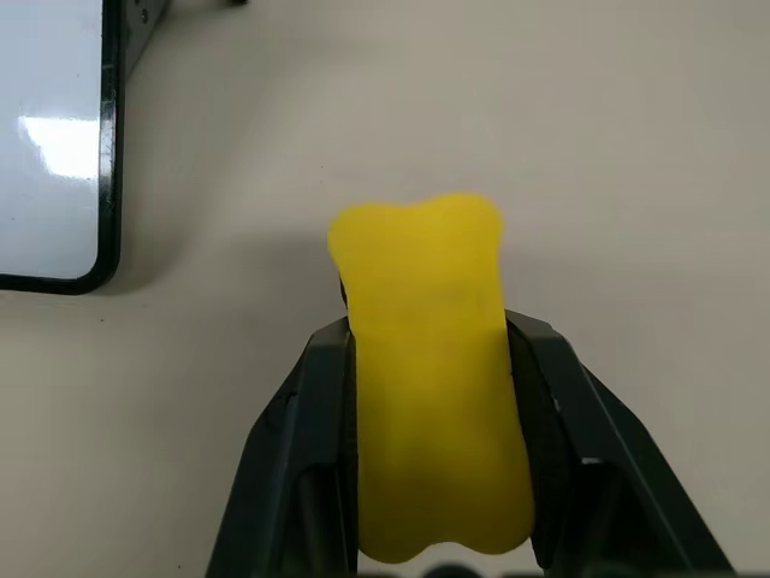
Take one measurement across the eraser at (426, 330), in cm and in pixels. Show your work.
Physical size ≈ 6.3 cm
Edges: (413, 204), (449, 541)
Size in the image = sqrt((449 - 413)^2 + (541 - 204)^2) = 339 px
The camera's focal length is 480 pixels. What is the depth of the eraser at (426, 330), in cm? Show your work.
Distance from the camera = focal length * physical size / size in the image = 480 * 6.3 / 339 = 8.9 cm
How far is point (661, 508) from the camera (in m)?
0.06
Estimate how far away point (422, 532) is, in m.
0.07
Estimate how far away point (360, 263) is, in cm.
9.4
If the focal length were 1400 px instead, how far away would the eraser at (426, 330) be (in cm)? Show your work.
Distance from the camera = focal length * physical size / size in the image = 1400 * 6.3 / 339 = 26.0 cm
